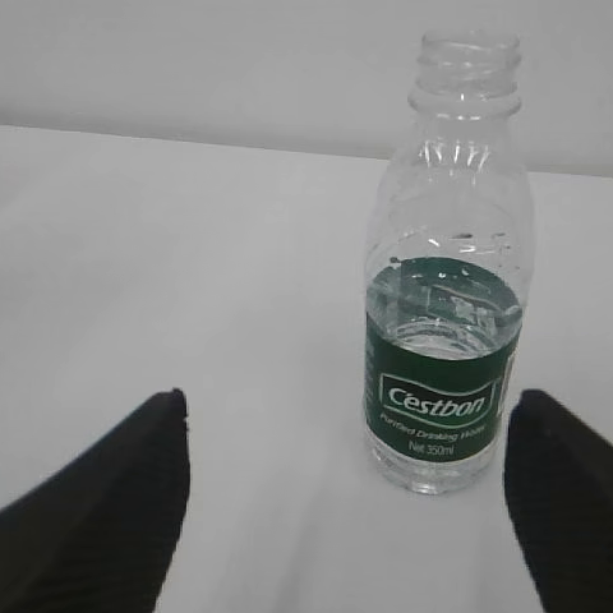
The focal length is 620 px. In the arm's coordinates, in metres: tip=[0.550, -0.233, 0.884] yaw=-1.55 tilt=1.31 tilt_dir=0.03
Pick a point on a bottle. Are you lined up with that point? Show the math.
Bottle: pixel (447, 293)
Spot straight below the gripper: below the image
Gap right in the image ≈ 0.035 m
Gap up in the image ≈ 0.075 m
Image right, in the arm's axes = (cos(yaw), sin(yaw)) = (cos(-1.55), sin(-1.55)) = (0.021, -1.000)
Image up, in the arm's axes = (-sin(yaw), cos(yaw)) = (1.000, 0.021)
Move = gap right × image right + gap up × image up = 0.035 × (0.021, -1.000) + 0.075 × (1.000, 0.021) = (0.076, -0.033) m
Target = tip + move = (0.550, -0.233) + (0.076, -0.033) = (0.626, -0.266) m
Length of the move = √(0.076² + (-0.033)²) = 0.083 m
Lined up (within 0.02 m)? 0.083 ≥ 0.02, so no
